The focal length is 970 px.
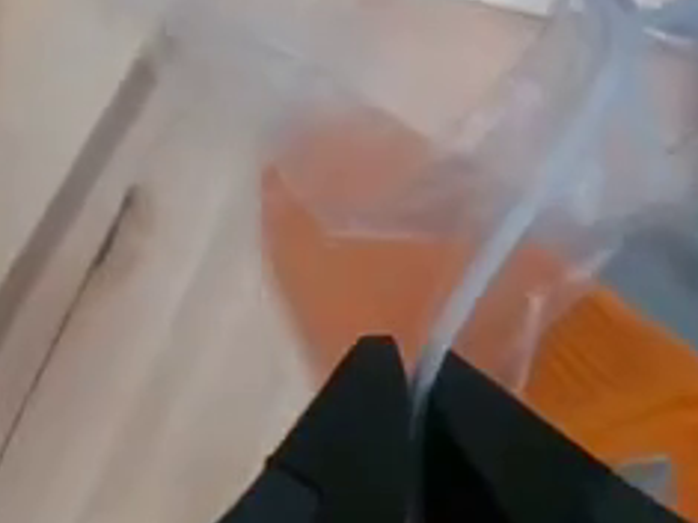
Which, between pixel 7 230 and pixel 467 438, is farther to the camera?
pixel 7 230

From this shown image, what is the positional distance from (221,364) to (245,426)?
19 mm

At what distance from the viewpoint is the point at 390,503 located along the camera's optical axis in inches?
2.75

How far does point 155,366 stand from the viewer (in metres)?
0.237

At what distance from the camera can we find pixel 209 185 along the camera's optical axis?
25.8cm

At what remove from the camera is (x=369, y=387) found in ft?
0.304

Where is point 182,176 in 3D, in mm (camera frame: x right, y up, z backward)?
(-44, 22, -250)

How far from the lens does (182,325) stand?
0.245 m

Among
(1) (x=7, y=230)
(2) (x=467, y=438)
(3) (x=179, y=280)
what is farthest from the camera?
(3) (x=179, y=280)

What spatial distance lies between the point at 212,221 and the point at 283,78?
5.6 cm

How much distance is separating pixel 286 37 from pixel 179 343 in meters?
0.102

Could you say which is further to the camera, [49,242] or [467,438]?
[49,242]

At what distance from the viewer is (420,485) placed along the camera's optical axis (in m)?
0.090

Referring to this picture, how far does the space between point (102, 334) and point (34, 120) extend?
52 millimetres

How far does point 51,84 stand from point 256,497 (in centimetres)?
17.2

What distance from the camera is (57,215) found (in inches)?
8.57

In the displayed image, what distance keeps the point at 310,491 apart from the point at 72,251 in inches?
6.38

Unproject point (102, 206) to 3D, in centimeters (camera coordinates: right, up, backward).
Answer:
(-5.9, 1.3, -22.8)

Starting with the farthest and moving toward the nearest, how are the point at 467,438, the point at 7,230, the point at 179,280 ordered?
the point at 179,280 > the point at 7,230 > the point at 467,438

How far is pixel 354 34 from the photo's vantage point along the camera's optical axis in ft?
1.040

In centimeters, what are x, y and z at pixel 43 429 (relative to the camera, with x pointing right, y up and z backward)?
(-6.7, -3.7, -20.9)

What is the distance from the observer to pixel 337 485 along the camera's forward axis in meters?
0.072
